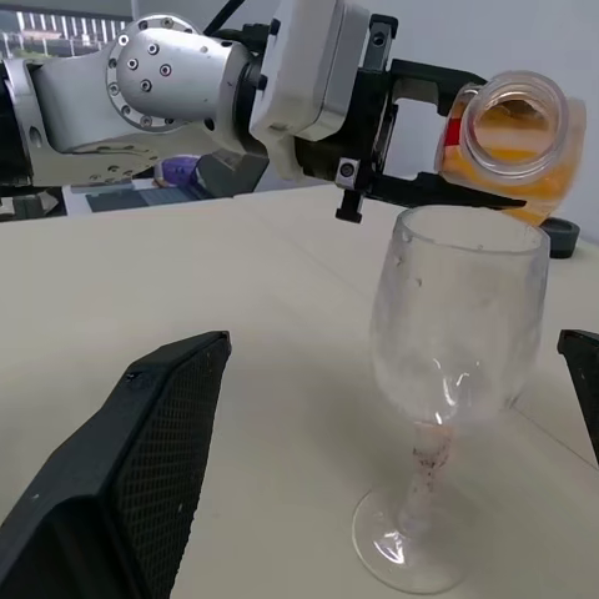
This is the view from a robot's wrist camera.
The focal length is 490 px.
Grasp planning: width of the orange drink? 5.9 centimetres.
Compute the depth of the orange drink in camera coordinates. 20.3 centimetres.
